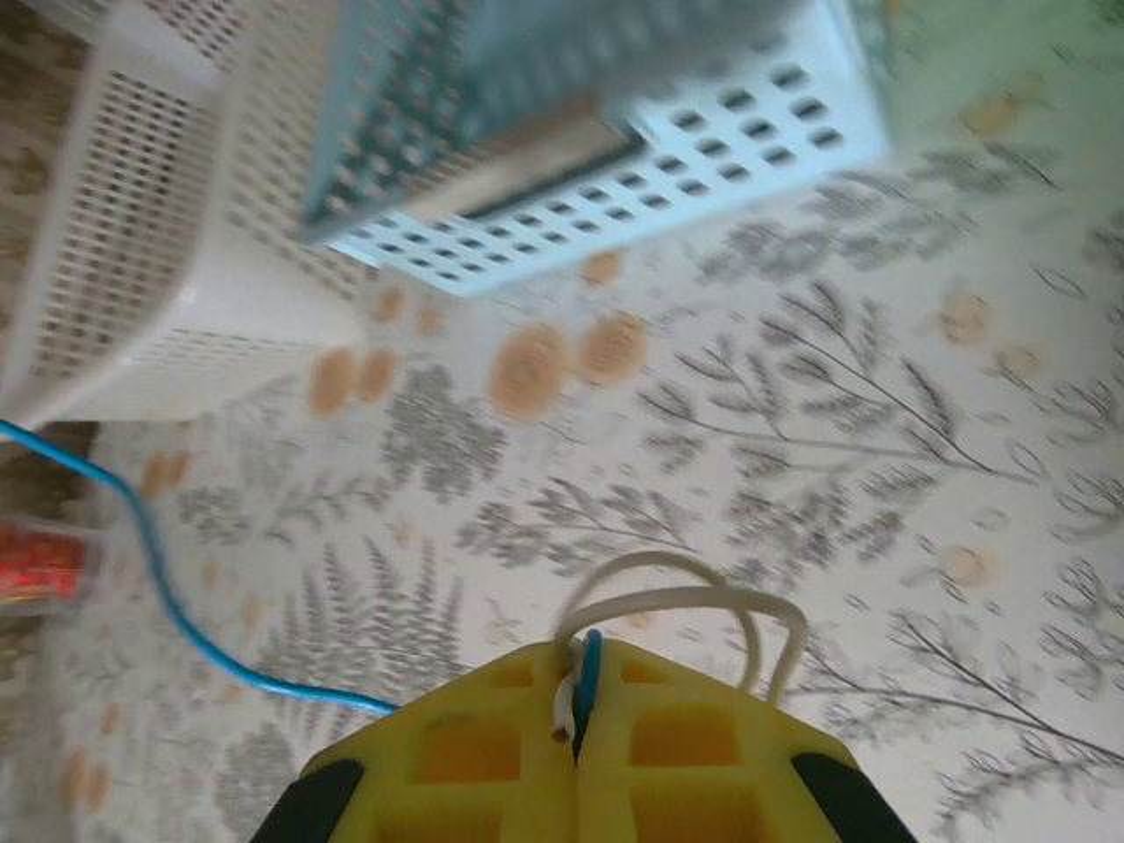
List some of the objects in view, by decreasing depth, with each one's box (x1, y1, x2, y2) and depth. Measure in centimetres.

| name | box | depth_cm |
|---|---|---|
| white plastic basket | [0, 0, 371, 427] | 49.1 |
| red packet | [0, 515, 100, 615] | 48.4 |
| light blue plastic basket | [302, 0, 889, 295] | 18.8 |

